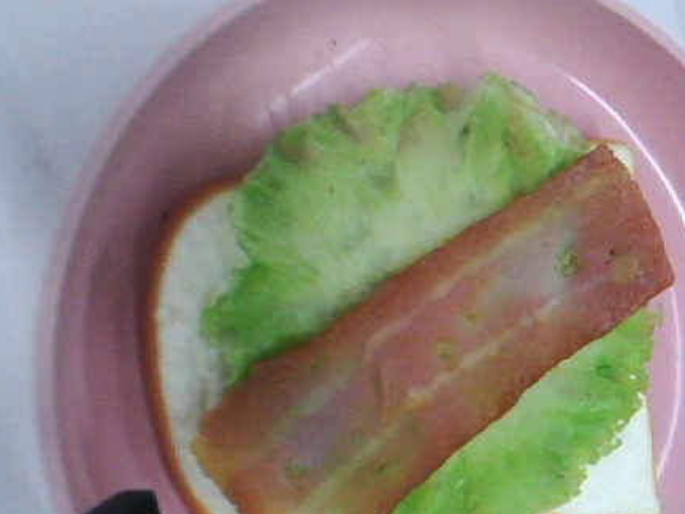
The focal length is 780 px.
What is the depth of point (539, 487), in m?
0.206
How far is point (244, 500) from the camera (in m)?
0.173
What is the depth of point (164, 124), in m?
0.171
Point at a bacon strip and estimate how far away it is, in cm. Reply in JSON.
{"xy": [343, 422], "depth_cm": 17.6}
